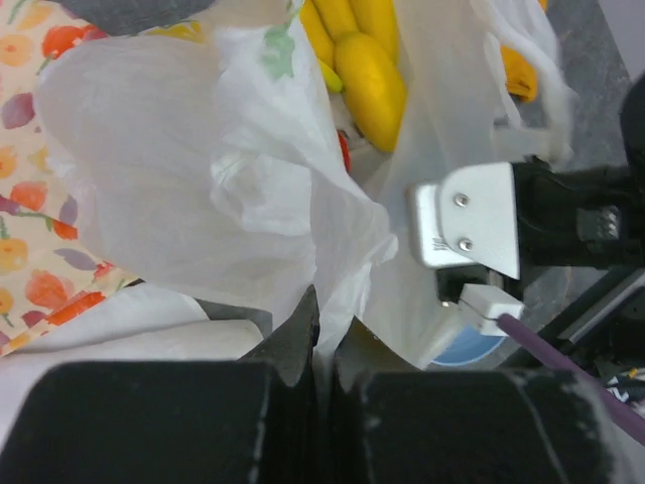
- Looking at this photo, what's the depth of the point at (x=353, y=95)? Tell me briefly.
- The distance from the camera to the point at (x=353, y=95) is 38 cm.
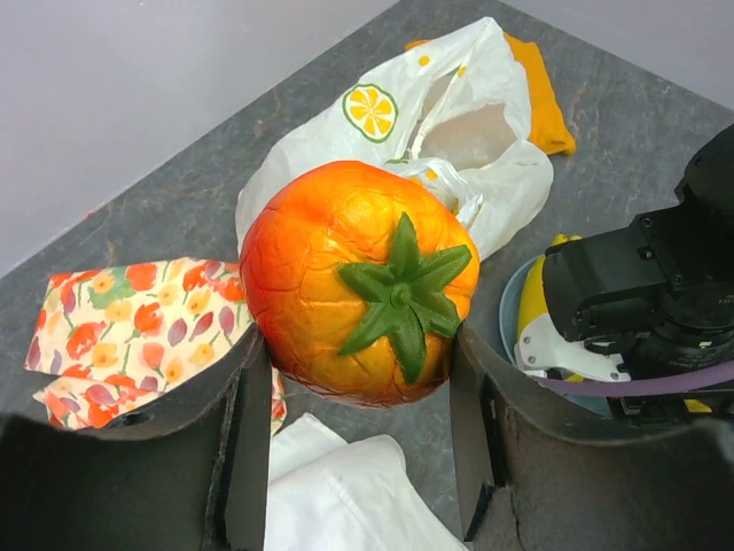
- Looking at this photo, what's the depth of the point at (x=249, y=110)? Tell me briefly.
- The distance from the camera to the point at (x=249, y=110) is 70 cm.
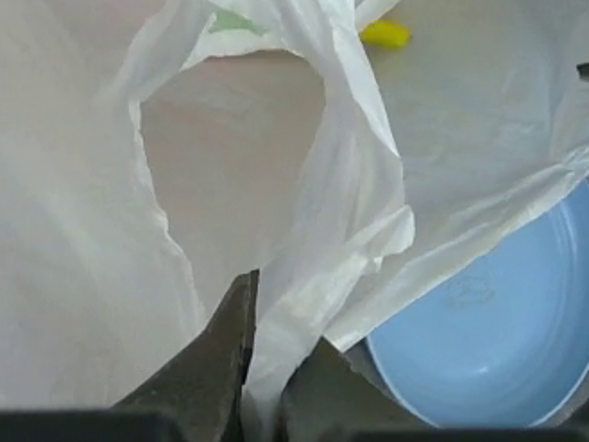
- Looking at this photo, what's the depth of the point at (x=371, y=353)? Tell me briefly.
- The distance from the camera to the point at (x=371, y=353) is 42 cm.
